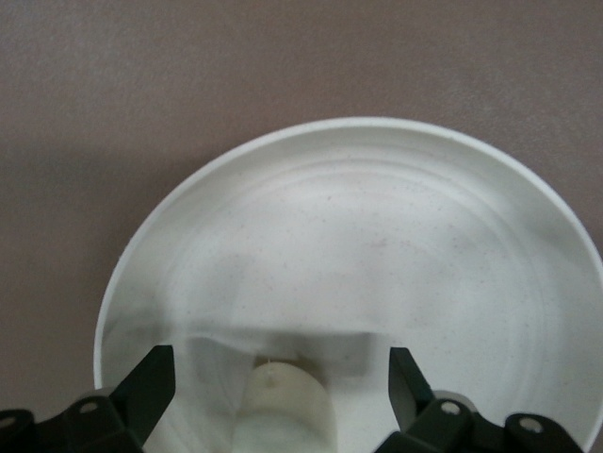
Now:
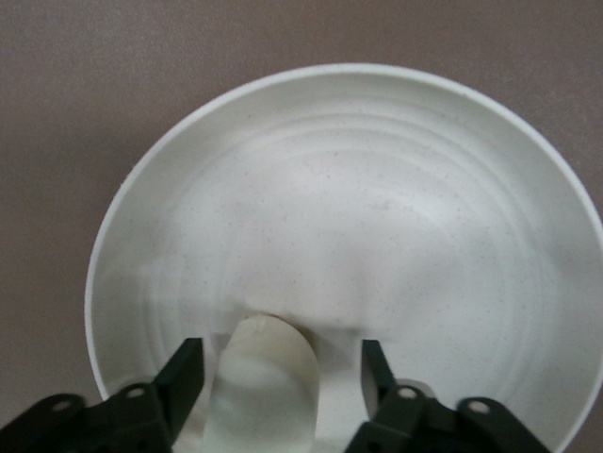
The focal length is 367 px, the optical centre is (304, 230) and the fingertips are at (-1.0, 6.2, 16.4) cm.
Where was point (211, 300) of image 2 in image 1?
[219, 351]
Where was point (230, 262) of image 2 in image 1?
[235, 313]
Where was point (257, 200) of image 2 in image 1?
[256, 250]
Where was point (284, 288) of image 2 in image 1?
[290, 332]
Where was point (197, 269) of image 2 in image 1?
[202, 323]
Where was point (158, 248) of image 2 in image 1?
[162, 308]
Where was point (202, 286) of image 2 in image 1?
[209, 338]
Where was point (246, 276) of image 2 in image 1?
[252, 326]
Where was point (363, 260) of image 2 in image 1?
[366, 298]
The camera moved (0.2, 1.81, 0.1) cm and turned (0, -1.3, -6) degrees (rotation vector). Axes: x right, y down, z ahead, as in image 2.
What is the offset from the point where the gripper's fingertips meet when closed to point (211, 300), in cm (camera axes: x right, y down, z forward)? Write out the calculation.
Match in image 1: (219, 351)
Lens distortion: small
With the camera's turn undone = (219, 351) rotated by (0, 1.3, 6) degrees = (216, 341)
Parallax in y = 341 - 300 = 41 px
Pixels from centre = 341 - 230 = 111 px
Depth = (focal length * move down - pixels from centre * move ahead) / parallax = (367 * 1.81 - 111 * 0.1) / 41 = (664.27 - 11.1) / 41 = 653.17 / 41 = 15.9 cm
Right of the camera = (x - centre x) * depth / focal length = (211 - 304) * 15.9 / 367 = -4.0 cm
Down from the camera = (y - centre y) * depth / focal length = (300 - 230) * 15.9 / 367 = 3.0 cm
From the fingertips = (right, down, depth) - fingertips = (-4.0, 3.0, 15.9) - (-1.0, 6.2, 16.4) = (-3.0, -3.2, -0.5) cm
Between the fingers? no
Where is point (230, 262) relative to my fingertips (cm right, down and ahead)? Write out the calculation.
Match in image 1: (235, 313)
Lens distortion: small
With the camera's turn undone = (235, 313) rotated by (0, 1.3, 6) degrees = (235, 305)
Parallax in y = 305 - 262 = 43 px
Pixels from centre = 305 - 230 = 75 px
Depth = (focal length * move down - pixels from centre * move ahead) / parallax = (367 * 1.81 - 75 * 0.1) / 43 = (664.27 - 7.5) / 43 = 656.77 / 43 = 15.3 cm
Right of the camera = (x - centre x) * depth / focal length = (230 - 304) * 15.3 / 367 = -3.1 cm
Down from the camera = (y - centre y) * depth / focal length = (262 - 230) * 15.3 / 367 = 1.3 cm
From the fingertips = (right, down, depth) - fingertips = (-3.1, 1.3, 15.3) - (-1.0, 6.2, 16.4) = (-2.1, -4.9, -1.1) cm
Between the fingers? no
